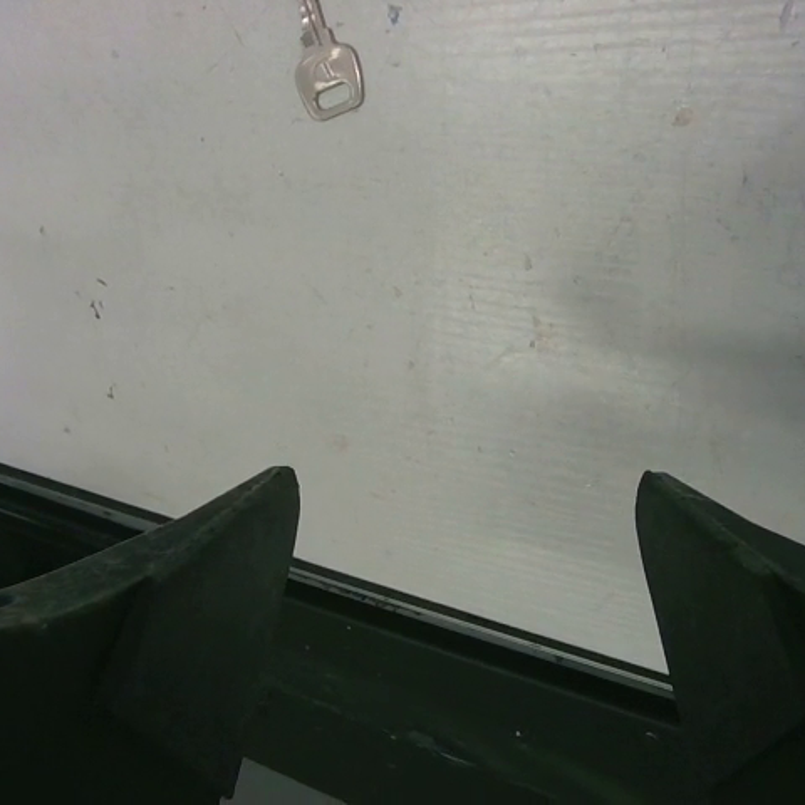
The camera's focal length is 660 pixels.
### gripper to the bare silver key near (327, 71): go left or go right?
left

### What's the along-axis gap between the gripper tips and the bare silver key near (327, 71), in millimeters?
~140 millimeters

